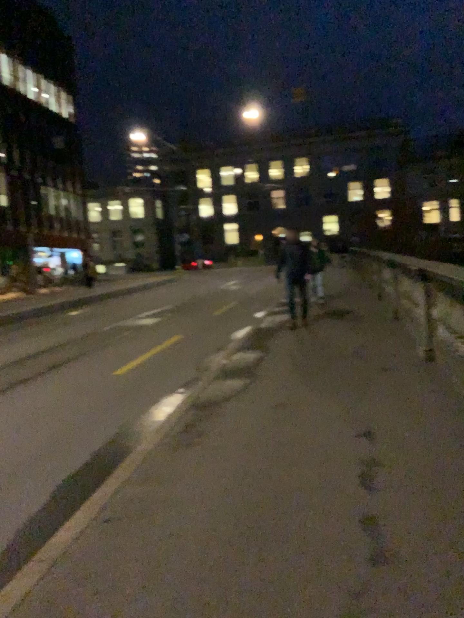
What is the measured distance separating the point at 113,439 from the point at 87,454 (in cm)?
33

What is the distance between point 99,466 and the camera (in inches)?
161

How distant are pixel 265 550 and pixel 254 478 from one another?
827 mm

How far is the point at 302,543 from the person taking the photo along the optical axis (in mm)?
2611

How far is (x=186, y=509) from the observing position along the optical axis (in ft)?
10.1

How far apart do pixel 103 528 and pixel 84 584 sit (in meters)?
0.51

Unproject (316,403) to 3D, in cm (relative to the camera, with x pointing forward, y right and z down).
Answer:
(489, 81, 95)

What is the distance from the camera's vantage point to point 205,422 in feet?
15.5

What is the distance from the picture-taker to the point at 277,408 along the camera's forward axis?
4.90m

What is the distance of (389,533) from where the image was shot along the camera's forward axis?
2.59m

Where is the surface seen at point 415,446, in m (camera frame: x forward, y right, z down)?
(3.58, 1.28, 1.00)

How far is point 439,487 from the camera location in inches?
117

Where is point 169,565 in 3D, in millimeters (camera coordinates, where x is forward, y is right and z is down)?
(2557, -305, 1296)

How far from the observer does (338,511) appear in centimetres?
286

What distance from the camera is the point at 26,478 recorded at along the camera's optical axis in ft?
13.2
